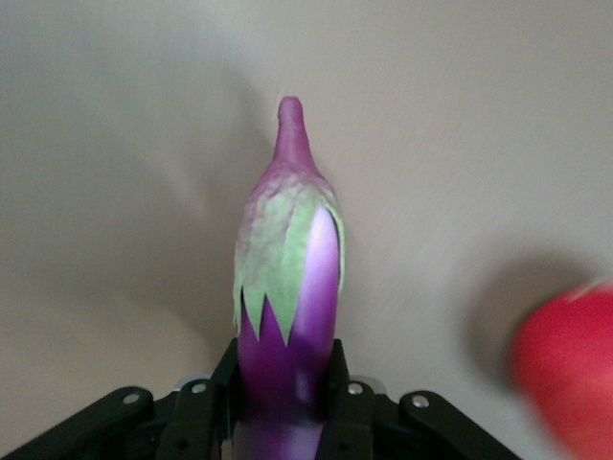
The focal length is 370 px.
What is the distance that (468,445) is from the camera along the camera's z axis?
0.091 metres

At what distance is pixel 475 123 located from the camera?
6.45 inches

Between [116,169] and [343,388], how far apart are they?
133 millimetres

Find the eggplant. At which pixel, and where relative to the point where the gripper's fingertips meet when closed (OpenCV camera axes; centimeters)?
[287,287], offset (0.4, -4.8, -6.2)

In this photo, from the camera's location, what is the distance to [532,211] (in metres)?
0.171

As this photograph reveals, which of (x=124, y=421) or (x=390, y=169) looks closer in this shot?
(x=124, y=421)

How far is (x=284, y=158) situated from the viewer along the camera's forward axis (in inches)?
4.38

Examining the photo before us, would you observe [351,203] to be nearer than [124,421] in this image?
No

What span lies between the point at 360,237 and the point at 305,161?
0.224 ft

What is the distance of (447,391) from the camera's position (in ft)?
0.602

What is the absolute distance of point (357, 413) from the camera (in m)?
0.101

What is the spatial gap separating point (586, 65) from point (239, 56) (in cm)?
15.1

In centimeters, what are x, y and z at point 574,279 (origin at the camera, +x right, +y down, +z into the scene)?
(12.7, 2.2, 17.6)

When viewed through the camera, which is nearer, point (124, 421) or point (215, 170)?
point (124, 421)

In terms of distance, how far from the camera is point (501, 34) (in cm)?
15.8

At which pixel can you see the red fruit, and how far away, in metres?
[571, 373], 0.151 metres

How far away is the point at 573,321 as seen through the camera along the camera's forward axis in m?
0.159

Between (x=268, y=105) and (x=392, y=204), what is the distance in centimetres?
7.0

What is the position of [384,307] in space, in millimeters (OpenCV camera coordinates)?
(36, 35, 176)
